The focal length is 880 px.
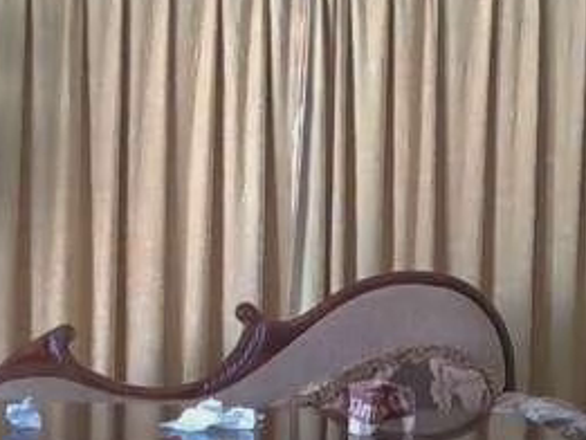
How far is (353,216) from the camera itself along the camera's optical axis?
322.2 centimetres

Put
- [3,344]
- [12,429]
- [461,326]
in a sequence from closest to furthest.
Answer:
[12,429] → [461,326] → [3,344]

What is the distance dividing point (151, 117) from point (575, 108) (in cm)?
152.6

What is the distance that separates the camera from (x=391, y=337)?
2.55 meters

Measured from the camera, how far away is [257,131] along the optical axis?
3.18 m

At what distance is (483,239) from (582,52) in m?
0.76

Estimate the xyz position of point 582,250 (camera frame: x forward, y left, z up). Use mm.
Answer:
(3237, -1061, -115)

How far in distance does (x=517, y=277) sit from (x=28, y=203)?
178.8 cm

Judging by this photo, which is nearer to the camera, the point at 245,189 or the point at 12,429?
the point at 12,429

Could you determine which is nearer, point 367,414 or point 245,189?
point 367,414

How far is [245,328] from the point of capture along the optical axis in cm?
263.4

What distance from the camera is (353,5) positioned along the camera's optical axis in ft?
10.78

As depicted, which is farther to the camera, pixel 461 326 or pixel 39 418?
pixel 461 326

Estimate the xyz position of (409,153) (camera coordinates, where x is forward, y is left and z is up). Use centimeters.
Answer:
(324.7, -42.4, 23.3)

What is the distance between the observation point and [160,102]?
10.537ft

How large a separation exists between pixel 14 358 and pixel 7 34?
1.26m

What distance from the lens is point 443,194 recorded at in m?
3.25

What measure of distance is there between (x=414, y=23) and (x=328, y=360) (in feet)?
4.52

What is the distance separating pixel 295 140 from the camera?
321.0 cm

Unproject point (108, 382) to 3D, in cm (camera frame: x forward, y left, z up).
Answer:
(258.2, 54.9, -48.7)

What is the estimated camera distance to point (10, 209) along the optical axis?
318.8 centimetres

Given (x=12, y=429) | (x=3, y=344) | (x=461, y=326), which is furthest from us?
(x=3, y=344)

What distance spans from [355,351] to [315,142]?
3.054ft
